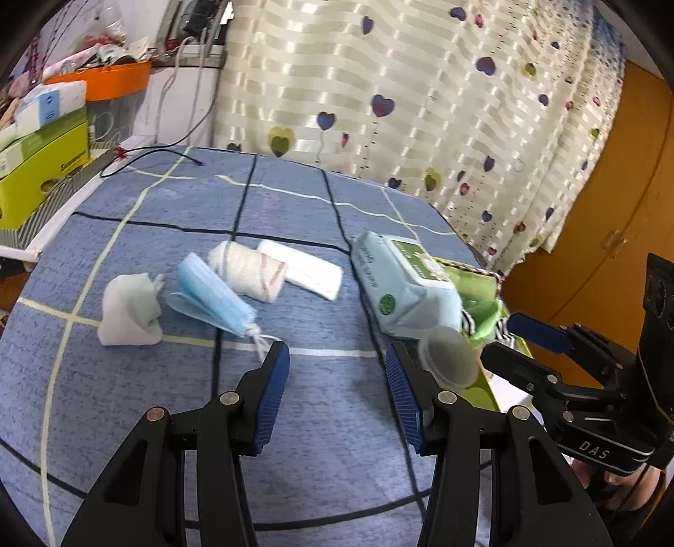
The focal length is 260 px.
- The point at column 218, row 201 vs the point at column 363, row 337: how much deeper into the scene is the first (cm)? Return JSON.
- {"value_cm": 7.8}
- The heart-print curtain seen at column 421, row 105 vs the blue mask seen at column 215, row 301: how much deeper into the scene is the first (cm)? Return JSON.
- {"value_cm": 32.7}
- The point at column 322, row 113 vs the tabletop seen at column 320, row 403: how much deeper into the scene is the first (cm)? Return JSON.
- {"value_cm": 28.9}
